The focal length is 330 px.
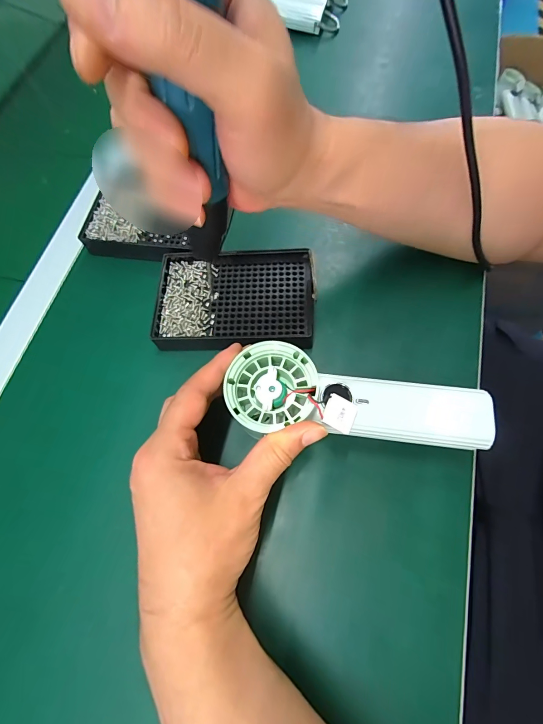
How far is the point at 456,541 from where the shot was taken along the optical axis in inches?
8.99

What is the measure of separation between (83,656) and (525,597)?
1.505ft

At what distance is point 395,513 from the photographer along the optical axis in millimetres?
239

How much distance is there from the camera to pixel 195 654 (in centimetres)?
16.0

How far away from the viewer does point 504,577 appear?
33.8 centimetres

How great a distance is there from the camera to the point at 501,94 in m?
0.95

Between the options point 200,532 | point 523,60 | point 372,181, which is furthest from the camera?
point 523,60

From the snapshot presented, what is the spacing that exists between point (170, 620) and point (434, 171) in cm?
29.5

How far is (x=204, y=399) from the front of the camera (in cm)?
20.7

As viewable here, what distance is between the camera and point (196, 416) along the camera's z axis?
20.1 cm

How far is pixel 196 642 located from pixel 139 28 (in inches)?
9.76

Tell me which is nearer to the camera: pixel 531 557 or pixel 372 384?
pixel 372 384

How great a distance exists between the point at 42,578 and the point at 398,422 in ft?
1.46

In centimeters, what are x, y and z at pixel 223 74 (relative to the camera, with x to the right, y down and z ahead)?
(-1.7, -10.3, 12.0)

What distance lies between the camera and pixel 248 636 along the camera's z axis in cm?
18.0

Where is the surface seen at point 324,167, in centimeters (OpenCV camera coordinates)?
(2.8, -10.5, 18.1)

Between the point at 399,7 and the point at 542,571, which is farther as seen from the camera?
the point at 399,7

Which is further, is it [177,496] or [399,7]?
[399,7]

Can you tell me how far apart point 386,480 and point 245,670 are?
14.2cm

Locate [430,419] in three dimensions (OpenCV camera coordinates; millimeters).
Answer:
(104, 38, 220)

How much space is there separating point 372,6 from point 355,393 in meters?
0.57

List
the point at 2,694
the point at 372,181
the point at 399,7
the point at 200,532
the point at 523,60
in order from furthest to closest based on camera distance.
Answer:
the point at 523,60 → the point at 399,7 → the point at 2,694 → the point at 372,181 → the point at 200,532

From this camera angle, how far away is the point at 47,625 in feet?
1.21
